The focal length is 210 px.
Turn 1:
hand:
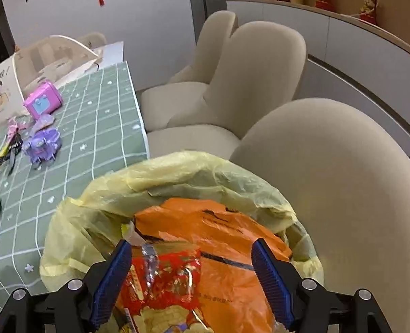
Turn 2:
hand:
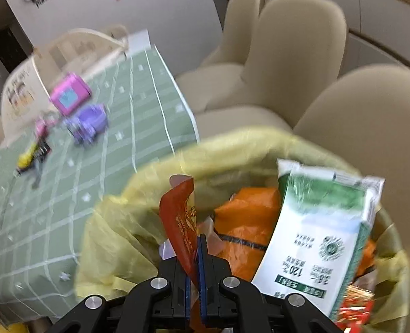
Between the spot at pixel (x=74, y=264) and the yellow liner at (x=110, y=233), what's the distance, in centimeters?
About 13.4 centimeters
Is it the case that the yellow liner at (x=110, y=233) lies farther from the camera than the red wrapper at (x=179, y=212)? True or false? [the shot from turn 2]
True
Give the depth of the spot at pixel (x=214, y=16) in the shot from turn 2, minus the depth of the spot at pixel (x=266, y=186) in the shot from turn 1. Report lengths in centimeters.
148.6 centimeters
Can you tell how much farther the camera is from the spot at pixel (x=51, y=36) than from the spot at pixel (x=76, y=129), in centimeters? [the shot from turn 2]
About 106.6 centimeters
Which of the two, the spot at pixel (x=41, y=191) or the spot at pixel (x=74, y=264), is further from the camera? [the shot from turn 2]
The spot at pixel (x=41, y=191)
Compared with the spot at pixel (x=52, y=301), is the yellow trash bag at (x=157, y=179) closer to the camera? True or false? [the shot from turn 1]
False
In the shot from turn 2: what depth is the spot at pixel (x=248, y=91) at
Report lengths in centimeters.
About 77.4 centimeters
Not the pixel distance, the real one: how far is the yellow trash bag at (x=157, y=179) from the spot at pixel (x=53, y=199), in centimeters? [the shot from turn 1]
About 17.6 centimeters
